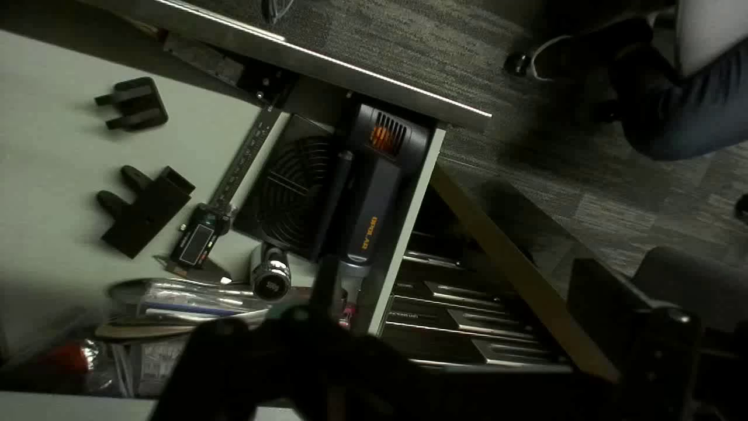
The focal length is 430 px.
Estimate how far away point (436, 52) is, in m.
1.32
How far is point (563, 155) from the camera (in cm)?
157.6
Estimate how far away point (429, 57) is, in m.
1.32
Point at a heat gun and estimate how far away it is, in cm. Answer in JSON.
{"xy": [374, 205], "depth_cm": 40.1}
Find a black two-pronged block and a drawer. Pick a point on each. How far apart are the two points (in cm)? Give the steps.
Black two-pronged block: at (146, 214), depth ≈ 36.8 cm
Drawer: at (52, 152), depth ≈ 36.2 cm
Gap across the image ≈ 9.2 cm
Depth gap = 36.8 - 36.2 = 0.6 cm
Distance = √(gap across the image² + depth gap²) = √(9.2² + 0.6²) = 9.2 cm
